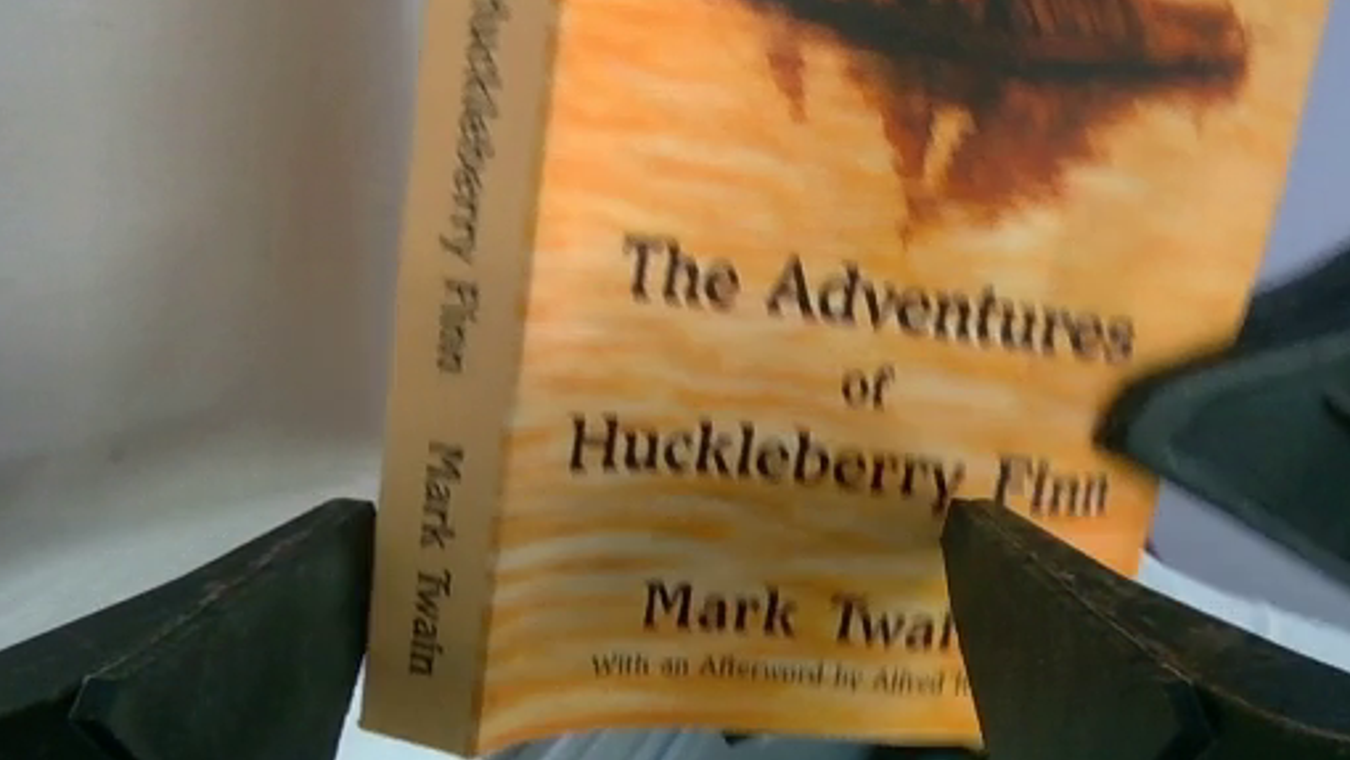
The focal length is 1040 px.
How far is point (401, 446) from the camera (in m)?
0.133
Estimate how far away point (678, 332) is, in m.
0.137
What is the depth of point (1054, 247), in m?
0.141
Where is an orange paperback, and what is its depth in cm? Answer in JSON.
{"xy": [827, 364], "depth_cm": 14.2}
